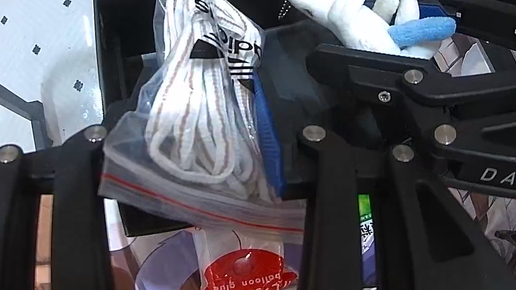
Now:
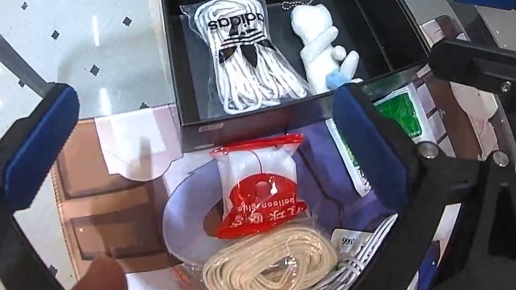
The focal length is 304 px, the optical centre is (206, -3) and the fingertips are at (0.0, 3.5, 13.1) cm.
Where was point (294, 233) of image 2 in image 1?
out of view
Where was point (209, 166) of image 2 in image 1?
[182, 236]
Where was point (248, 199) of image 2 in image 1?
[226, 279]
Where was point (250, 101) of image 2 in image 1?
[216, 167]
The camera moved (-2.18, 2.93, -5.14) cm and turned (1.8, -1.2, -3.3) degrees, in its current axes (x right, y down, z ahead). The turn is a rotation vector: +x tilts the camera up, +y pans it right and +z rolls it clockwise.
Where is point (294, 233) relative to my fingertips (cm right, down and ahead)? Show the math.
In image 1: out of view, so can't triangulate
Estimated depth ~ 14.6 cm
Right of the camera ~ 5.7 cm
Down from the camera ~ 15.3 cm
Offset = (right, down, depth) - fingertips = (5.7, 15.3, 14.6) - (0.0, 3.5, 13.1) = (5.7, 11.8, 1.5) cm
Between the fingers? no
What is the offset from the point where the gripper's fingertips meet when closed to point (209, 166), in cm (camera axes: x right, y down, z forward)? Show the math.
In image 1: (182, 236)
Lens distortion: too large to triangulate
Estimated depth ~ 18.7 cm
Right of the camera ~ 0.2 cm
Down from the camera ~ 11.8 cm
Offset = (right, down, depth) - fingertips = (0.2, 11.8, 18.7) - (0.0, 3.5, 13.1) = (0.2, 8.3, 5.6) cm
Between the fingers? no
